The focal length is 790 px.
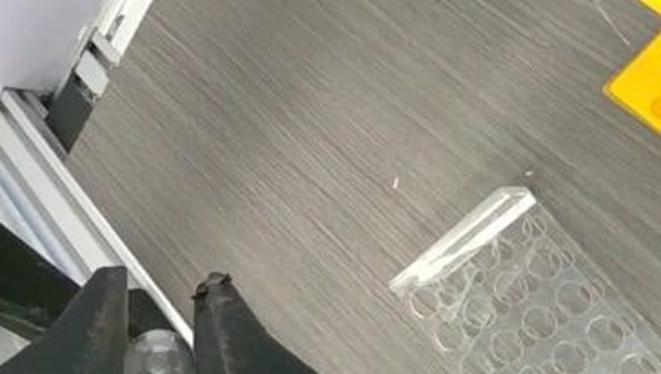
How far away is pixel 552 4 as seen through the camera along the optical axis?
1.306ft

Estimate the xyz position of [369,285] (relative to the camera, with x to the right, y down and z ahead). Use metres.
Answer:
(0.020, 0.055, 0.451)

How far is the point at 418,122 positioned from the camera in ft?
1.422

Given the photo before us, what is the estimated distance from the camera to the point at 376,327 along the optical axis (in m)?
0.449

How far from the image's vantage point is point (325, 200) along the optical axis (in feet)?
1.520

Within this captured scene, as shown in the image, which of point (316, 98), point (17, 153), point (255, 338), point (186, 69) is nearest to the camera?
point (255, 338)

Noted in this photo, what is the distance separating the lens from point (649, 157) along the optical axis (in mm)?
379

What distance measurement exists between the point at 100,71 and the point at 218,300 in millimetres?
499

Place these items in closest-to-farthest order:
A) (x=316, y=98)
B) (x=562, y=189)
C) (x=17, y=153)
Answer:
(x=562, y=189)
(x=316, y=98)
(x=17, y=153)

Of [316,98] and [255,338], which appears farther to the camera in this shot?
[316,98]

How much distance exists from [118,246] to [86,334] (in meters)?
0.469

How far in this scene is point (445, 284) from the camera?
1.393ft

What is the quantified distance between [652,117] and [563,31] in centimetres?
6.0

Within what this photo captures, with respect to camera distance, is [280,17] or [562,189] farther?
[280,17]

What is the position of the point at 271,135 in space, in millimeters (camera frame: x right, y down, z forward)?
(-37, -32, 483)

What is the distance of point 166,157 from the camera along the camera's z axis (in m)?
0.527

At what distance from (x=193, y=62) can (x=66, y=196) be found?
0.518ft

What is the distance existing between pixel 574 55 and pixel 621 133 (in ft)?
0.138

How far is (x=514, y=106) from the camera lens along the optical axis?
408mm

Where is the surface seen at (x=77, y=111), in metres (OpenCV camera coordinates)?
(-0.199, -0.060, 0.597)

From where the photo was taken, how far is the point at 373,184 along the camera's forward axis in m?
0.449
